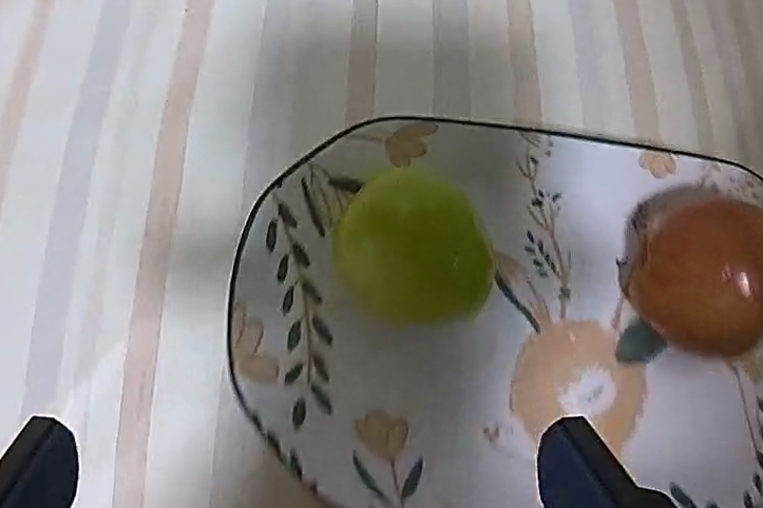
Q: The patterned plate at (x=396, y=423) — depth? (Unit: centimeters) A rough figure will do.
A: Approximately 24 cm.
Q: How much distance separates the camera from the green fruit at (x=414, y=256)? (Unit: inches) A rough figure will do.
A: Approximately 8 in.
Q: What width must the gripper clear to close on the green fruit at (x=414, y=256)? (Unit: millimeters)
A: Approximately 54 mm.
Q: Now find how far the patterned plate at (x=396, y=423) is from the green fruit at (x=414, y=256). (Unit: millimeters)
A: Approximately 70 mm.
